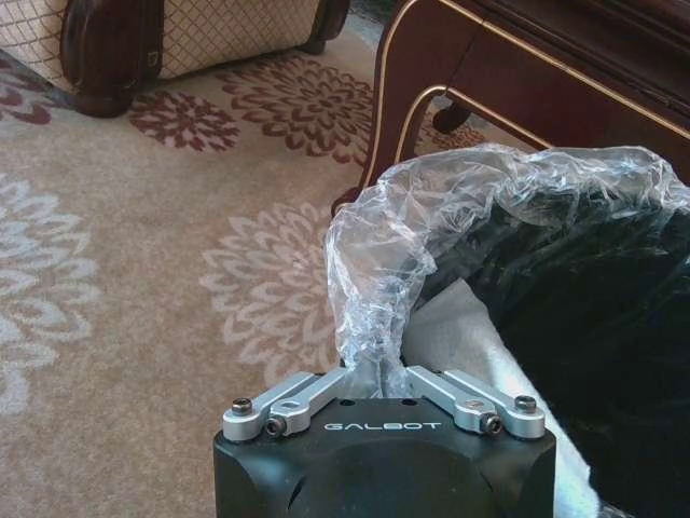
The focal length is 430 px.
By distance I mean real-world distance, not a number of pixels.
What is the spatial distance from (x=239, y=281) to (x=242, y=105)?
53.8cm

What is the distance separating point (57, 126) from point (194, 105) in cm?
27.9

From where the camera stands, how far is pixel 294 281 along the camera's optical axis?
669mm

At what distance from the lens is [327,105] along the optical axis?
115.1 centimetres

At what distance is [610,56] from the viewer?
490 mm

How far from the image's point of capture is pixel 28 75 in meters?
0.777

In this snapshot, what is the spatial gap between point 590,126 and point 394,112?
0.892ft

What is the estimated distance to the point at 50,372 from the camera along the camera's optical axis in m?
0.452

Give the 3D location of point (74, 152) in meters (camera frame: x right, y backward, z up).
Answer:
(-0.443, -0.687, 0.183)

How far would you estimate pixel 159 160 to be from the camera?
0.749 m

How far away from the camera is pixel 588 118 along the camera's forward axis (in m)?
0.535

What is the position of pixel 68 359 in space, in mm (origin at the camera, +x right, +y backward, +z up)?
(-309, -468, -105)

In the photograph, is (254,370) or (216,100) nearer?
(254,370)

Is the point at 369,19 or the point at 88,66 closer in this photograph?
the point at 88,66

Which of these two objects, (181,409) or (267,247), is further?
(267,247)

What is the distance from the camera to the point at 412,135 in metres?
0.682

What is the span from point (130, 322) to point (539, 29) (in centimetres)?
61.4

